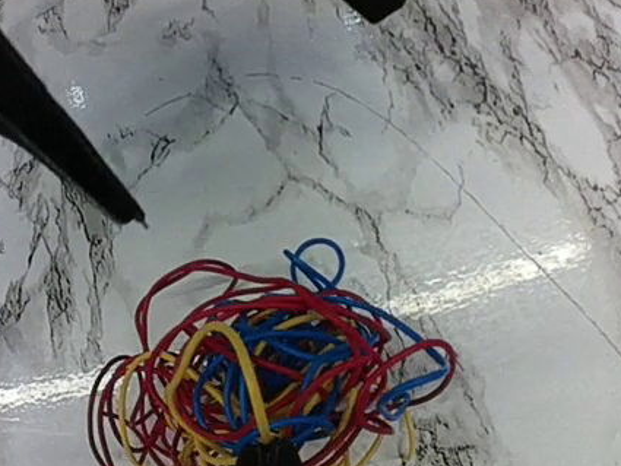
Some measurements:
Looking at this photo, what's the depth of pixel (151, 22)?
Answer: 22.3 centimetres
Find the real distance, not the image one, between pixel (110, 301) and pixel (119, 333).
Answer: 1.4 centimetres
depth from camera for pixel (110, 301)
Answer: 19.6 centimetres
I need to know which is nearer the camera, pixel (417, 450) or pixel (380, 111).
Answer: pixel (417, 450)
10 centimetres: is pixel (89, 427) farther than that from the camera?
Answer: yes
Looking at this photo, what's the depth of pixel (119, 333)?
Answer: 19.3 centimetres
